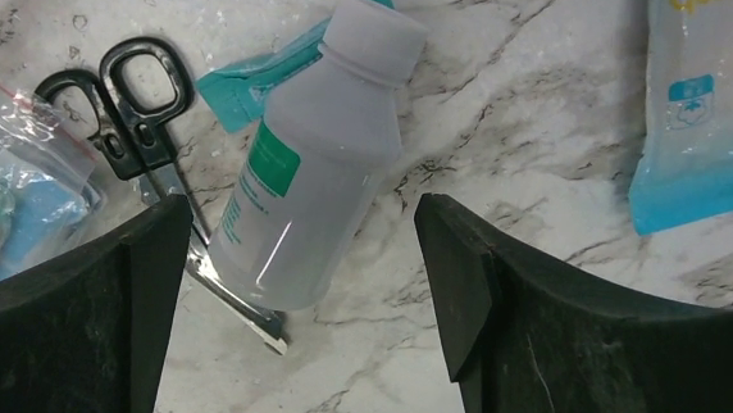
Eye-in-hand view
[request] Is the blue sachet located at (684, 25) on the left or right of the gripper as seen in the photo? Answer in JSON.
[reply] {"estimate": "right"}
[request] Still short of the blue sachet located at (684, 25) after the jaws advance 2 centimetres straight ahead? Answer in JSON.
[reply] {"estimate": true}
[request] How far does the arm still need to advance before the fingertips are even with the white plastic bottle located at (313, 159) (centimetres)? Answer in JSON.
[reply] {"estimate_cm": 0.7}
